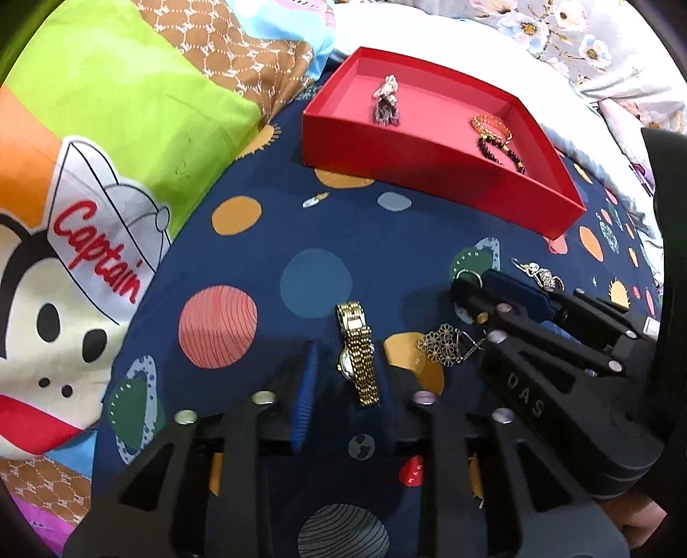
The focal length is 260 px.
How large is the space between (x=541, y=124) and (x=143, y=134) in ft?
1.595

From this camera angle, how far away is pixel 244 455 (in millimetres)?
50

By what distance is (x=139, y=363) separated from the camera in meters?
0.116

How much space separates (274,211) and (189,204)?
0.065m

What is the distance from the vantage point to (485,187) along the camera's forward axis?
16.8cm

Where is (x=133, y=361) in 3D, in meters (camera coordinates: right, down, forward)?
(-0.126, 0.050, 0.116)

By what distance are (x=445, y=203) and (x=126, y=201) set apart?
21.8 cm

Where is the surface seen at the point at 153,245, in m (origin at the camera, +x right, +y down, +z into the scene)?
(-0.127, -0.023, 0.143)

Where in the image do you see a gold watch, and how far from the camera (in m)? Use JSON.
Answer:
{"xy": [358, 354], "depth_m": 0.129}

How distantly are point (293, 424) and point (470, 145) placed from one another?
295mm

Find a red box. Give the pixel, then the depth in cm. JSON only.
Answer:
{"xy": [411, 165], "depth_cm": 17.0}

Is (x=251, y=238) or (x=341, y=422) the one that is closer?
(x=341, y=422)

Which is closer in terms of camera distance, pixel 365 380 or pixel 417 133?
pixel 365 380

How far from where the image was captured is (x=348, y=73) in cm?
23.9

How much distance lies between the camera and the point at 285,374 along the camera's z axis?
92 millimetres

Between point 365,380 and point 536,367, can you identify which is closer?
point 536,367

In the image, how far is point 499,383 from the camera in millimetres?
75

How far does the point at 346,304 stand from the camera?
0.461 ft

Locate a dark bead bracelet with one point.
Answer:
[501, 145]

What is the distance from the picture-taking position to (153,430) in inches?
3.97

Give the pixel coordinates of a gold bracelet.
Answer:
(489,125)
